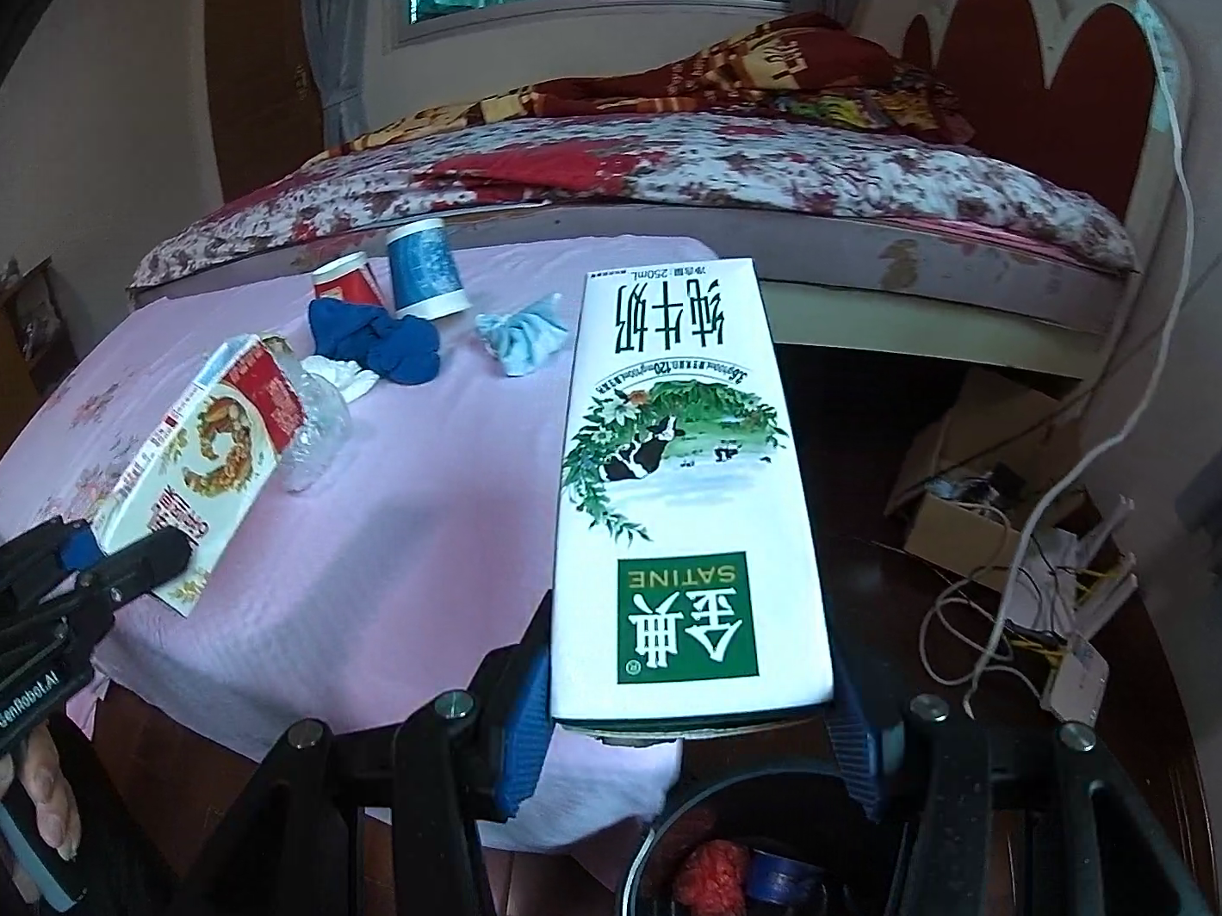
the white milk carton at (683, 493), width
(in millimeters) 51
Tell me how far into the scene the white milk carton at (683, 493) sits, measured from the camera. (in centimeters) 11
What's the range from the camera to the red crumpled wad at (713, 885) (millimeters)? 412
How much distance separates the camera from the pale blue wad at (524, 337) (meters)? 0.36
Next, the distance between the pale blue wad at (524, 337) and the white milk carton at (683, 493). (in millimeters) 290
